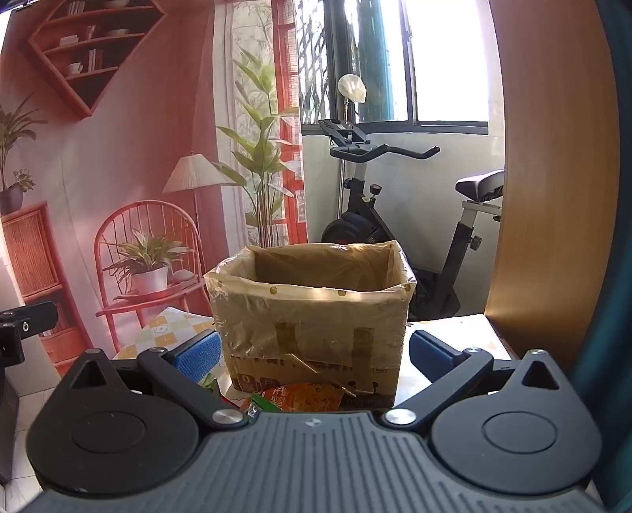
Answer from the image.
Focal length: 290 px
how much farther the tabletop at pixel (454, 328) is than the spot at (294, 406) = 27 cm
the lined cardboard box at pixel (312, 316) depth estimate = 39 cm
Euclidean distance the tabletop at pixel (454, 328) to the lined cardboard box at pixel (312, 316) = 42 cm
